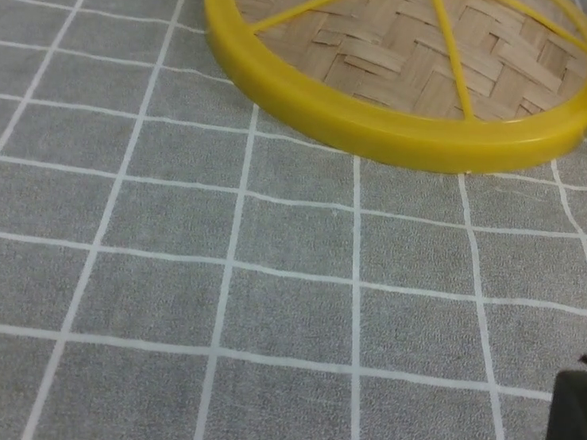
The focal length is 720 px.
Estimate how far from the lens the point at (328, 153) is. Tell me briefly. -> Roughly 30.4 centimetres from the viewpoint.
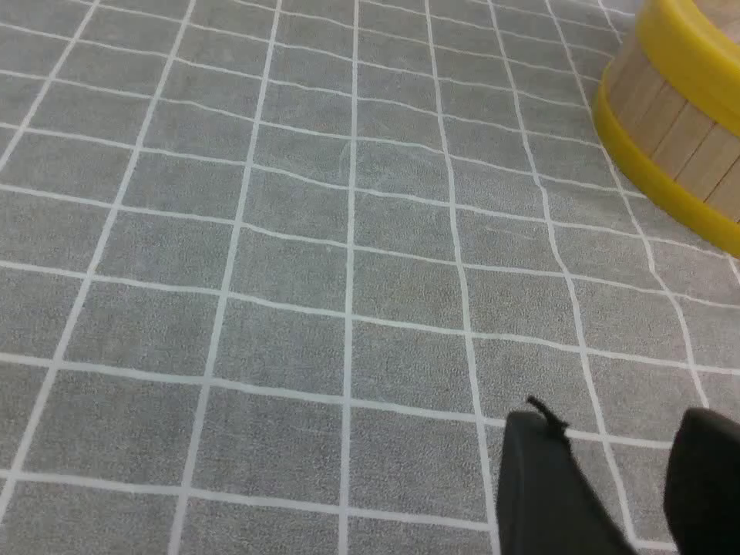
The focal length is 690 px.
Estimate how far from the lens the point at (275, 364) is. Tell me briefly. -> Roughly 22.9 centimetres from the viewpoint.
